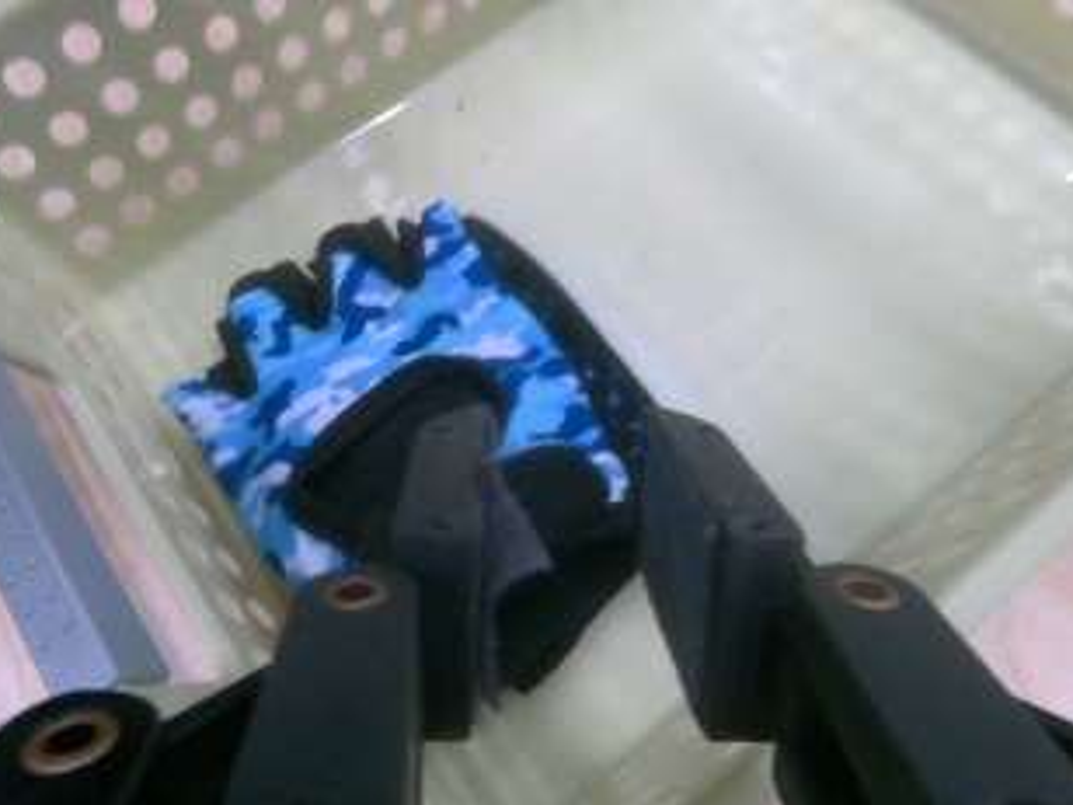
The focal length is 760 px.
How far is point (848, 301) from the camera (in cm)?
20.7
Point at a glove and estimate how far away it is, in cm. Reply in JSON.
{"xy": [388, 343], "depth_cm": 19.2}
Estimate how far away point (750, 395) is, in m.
0.201
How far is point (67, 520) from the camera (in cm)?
12.6
